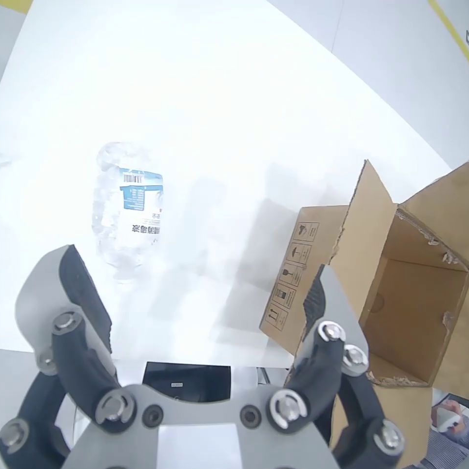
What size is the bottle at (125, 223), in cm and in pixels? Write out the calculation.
True size ≈ 17.9 cm
Endpoints: (121, 282), (132, 143)
Apparent size = √((132 - 121)² + (282 - 143)²) = 139 px
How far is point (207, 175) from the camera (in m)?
0.348
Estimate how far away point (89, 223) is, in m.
0.298
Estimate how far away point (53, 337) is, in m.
0.075
